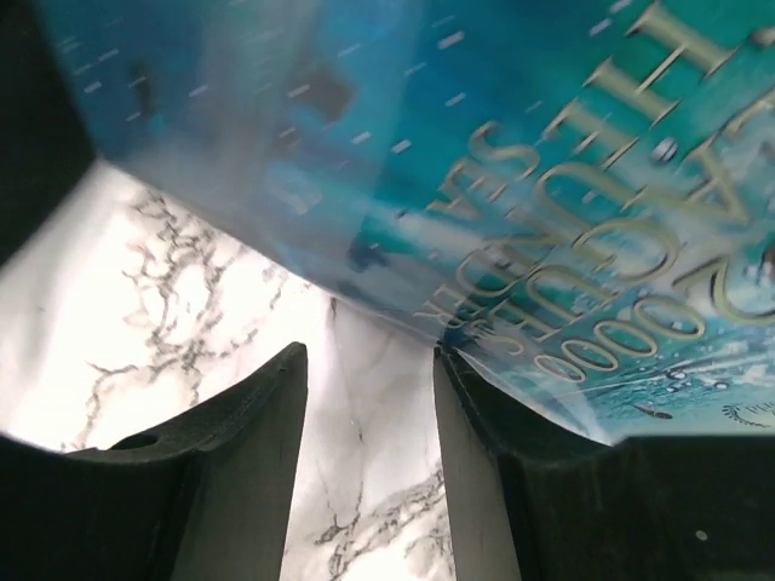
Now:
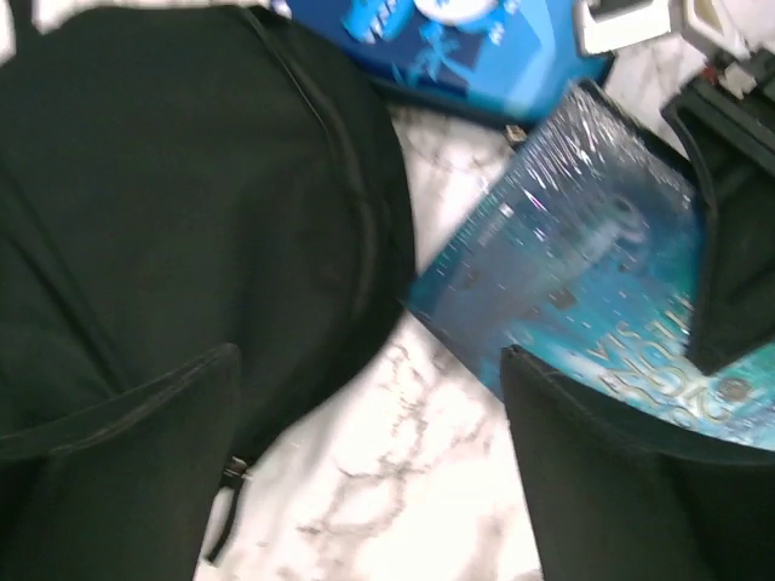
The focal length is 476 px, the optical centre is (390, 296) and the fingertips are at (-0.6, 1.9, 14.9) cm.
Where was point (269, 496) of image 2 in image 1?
out of view
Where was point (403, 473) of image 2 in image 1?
[193, 360]
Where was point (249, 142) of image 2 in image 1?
out of view
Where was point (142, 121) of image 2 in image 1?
out of view
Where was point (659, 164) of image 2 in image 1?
out of view
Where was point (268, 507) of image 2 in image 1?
out of view
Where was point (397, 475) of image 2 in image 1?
[183, 362]
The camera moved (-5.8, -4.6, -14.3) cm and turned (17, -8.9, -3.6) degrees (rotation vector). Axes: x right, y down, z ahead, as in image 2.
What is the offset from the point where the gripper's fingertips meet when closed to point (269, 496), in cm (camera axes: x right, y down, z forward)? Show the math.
Match in image 1: out of view, so can't triangulate
Depth by eye ~ 33.7 cm
Right of the camera ~ -8.7 cm
Down from the camera ~ 14.3 cm
From the fingertips = (right, down, depth) - fingertips = (-8.7, 14.3, 33.7) - (-0.6, 1.9, 14.9) = (-8.1, 12.4, 18.8) cm
If I closed now, would that point be between the fingertips? no
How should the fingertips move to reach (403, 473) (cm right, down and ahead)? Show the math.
Match in image 1: (193, 360)
Lens distortion: small
Without the rotation = (193, 360) rotated by (-17, 8.9, 3.6) degrees = (255, 496)
Parallax in x = 255 - 403 = -148 px
Pixels from centre = 255 - 390 = -135 px
Depth = (focal length * move right - pixels from centre * move ahead) / parallax = (476 * (-5.8) - (-135) * (-14.3)) / (-148) = (-2760.8 - 1930.5) / (-148) = -4691.3 / (-148) = 31.7 cm
Right of the camera = (x - centre x) * depth / focal length = (403 - 390) * 31.7 / 476 = 0.9 cm
Down from the camera = (y - centre y) * depth / focal length = (473 - 296) * 31.7 / 476 = 11.8 cm
From the fingertips = (right, down, depth) - fingertips = (0.9, 11.8, 31.7) - (-0.6, 1.9, 14.9) = (1.5, 9.9, 16.8) cm
If I closed now, would that point be between the fingertips? no
